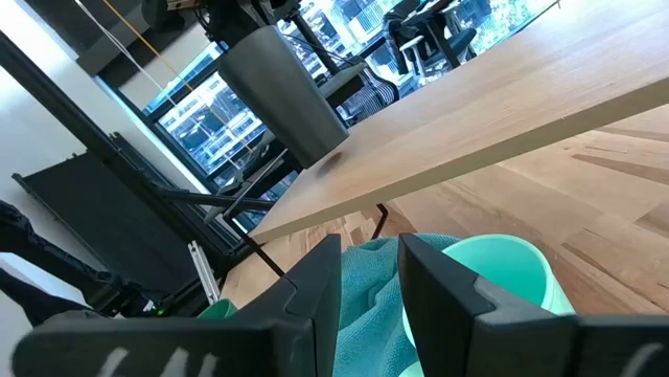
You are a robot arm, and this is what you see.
Is pixel <163, 147> further back in the scene than pixel <497, 305>?
Yes
Estimate the true distance between pixel <215, 94> and pixel <98, 52>.
1.03 m
Tell me which of pixel <215, 94> and pixel <107, 235> sits nearer to the lens.
Pixel <107, 235>
Pixel <407, 25> and pixel <75, 230>: which of them is farther from the lens?
Pixel <407, 25>
What's the camera depth reading for pixel <98, 52>?
2.98 m
Work out how far pixel <163, 147> is from pixel <497, 305>.
3.81 m
